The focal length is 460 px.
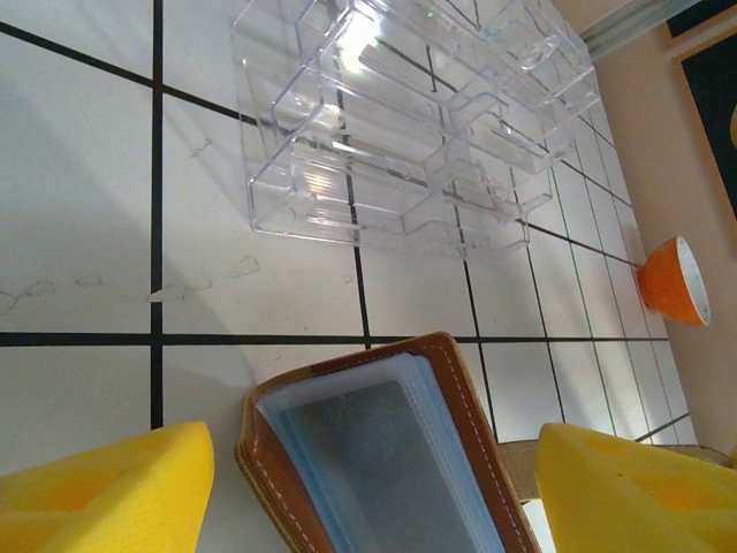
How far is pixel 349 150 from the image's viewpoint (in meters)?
0.25

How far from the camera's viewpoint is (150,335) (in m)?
0.15

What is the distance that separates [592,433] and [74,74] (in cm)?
18.8

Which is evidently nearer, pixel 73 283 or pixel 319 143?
pixel 73 283

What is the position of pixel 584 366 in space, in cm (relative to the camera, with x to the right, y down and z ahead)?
(19.1, 7.7, 39.7)

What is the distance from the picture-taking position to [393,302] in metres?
0.24

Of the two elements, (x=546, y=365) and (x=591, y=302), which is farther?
(x=591, y=302)

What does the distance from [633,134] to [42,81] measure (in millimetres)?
811

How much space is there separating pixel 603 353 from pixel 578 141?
0.920ft

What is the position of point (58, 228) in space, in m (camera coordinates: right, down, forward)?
(-0.096, -0.016, 0.140)

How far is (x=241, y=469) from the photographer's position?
15.8cm

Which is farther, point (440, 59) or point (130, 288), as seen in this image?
point (440, 59)

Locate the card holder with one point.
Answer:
(461, 398)

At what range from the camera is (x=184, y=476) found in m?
0.08

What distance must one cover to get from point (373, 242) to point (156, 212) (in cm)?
11.2

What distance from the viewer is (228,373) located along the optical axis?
0.549ft

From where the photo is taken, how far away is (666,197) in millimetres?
687

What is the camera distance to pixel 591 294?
457 mm
